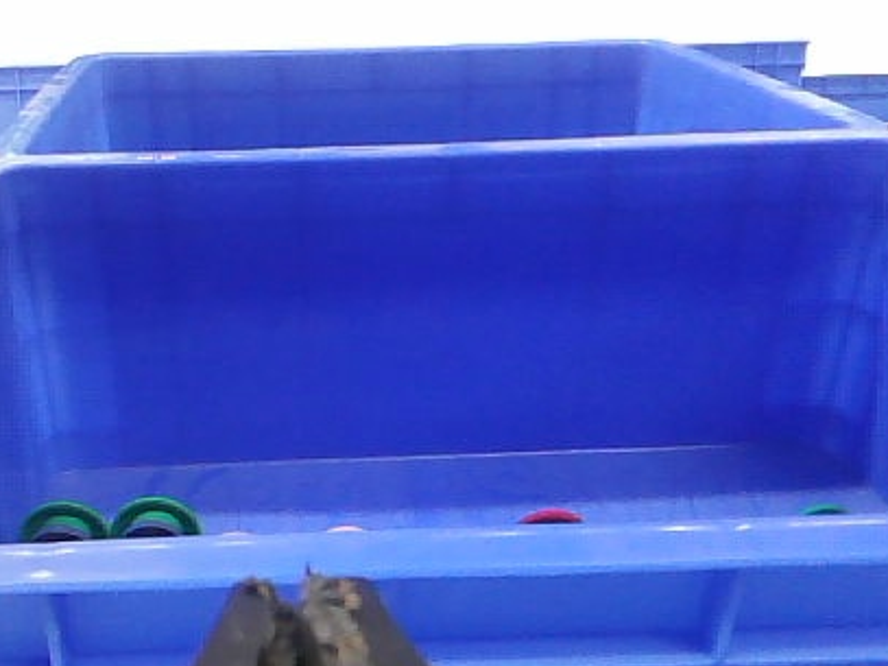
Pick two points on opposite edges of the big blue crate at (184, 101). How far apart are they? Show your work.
True size ≈ 43.8 cm
Edge pixels: (28, 106), (787, 85)
Apparent size = √((787 − 28)² + (106 − 85)²) = 759 px
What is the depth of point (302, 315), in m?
0.52
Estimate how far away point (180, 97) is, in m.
0.80
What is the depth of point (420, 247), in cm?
50.2
